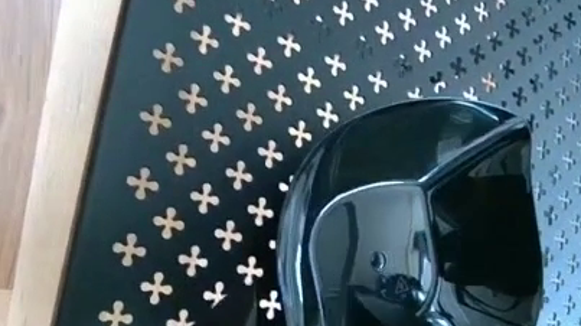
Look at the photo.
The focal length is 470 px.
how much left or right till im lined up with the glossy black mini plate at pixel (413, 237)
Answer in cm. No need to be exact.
right by 3 cm
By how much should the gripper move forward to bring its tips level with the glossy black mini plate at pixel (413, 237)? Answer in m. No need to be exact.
0.02 m
